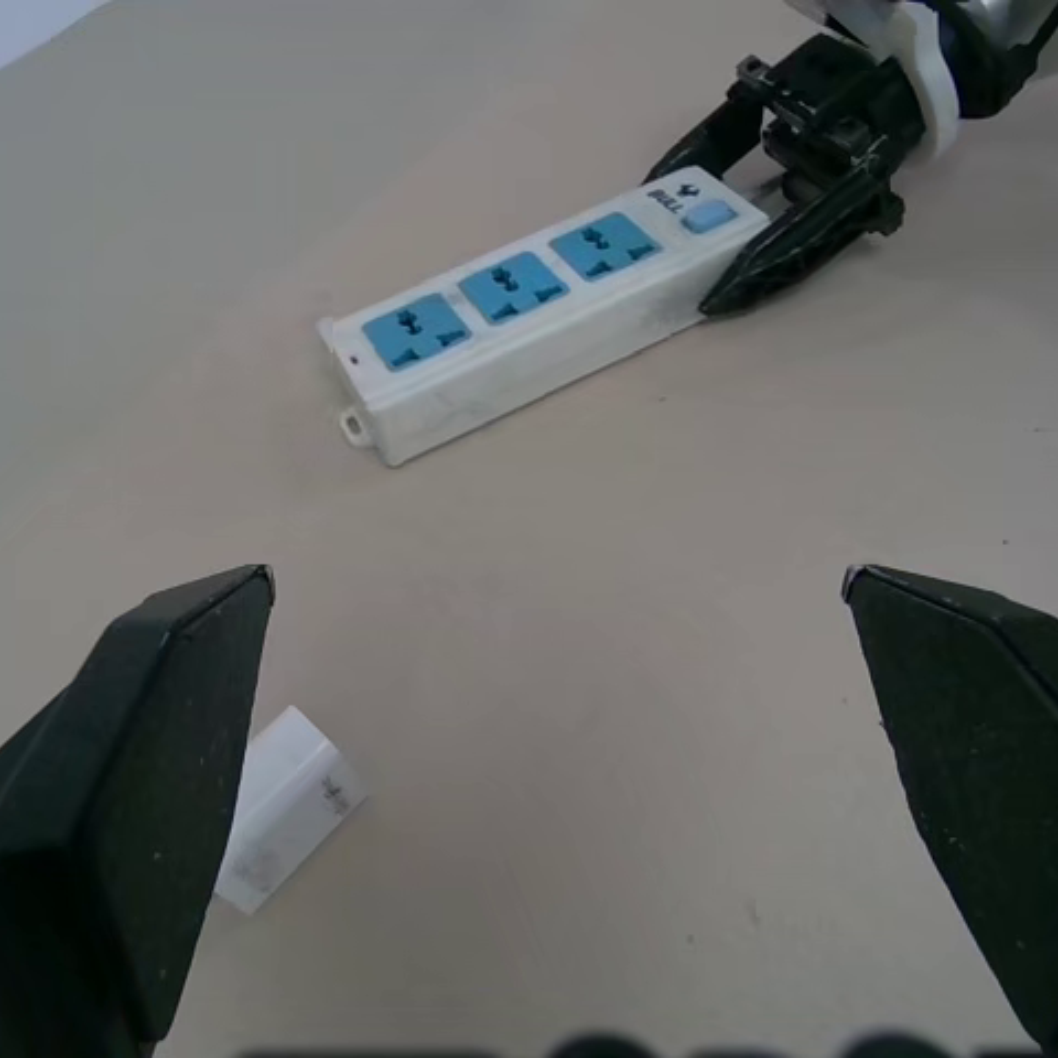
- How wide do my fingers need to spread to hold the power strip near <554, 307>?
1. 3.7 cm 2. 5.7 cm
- 2
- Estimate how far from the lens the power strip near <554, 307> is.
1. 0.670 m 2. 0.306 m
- 2
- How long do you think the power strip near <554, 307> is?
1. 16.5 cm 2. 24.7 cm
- 1
